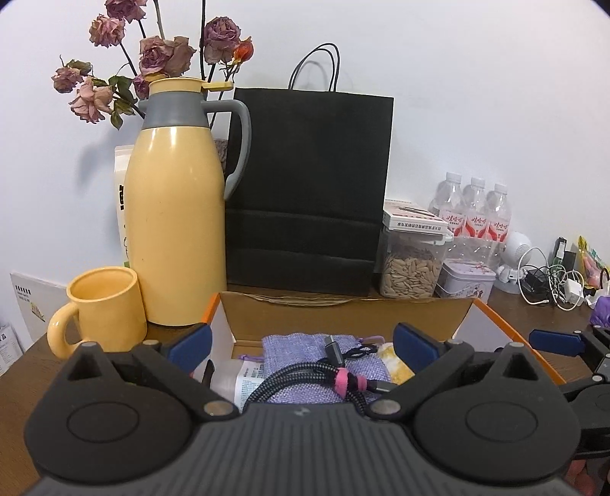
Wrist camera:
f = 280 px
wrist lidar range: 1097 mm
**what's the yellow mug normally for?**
It's for drinking things like coffee or tea.

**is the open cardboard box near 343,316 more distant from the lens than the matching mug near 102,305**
Yes

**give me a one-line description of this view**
A cluttered wooden desk against a white wall, with a yellow jug and mug, a black bag, dried roses, water bottles and an open box holding a cable and cloth, seen past dark gripper parts.

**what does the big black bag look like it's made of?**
It looks like it's made of paper.

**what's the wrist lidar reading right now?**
The wrist lidar reads 1097 mm.

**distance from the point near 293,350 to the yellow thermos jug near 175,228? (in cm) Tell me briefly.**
Roughly 19.1 cm in a straight line.

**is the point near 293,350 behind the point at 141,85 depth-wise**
No

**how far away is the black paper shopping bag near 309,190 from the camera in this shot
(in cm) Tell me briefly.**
42.9 cm or so.

